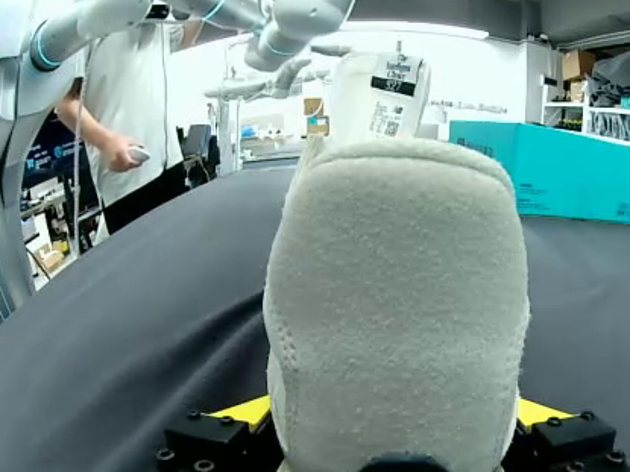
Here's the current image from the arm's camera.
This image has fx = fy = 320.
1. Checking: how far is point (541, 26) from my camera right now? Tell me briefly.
Depth: 3.25 m.
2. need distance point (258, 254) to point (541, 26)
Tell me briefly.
Roughly 5.58 m in a straight line.
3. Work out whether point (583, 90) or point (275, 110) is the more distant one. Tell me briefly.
It's point (275, 110).
